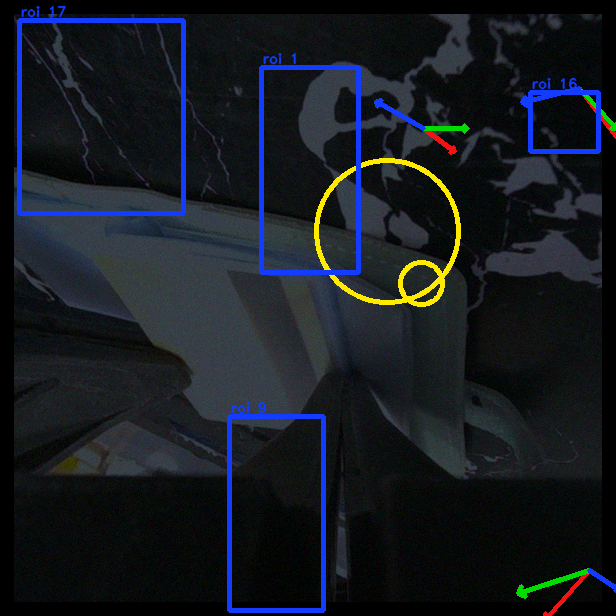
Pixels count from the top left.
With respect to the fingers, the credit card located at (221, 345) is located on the left.
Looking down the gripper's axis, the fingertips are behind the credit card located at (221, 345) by 0.8 centimetres.
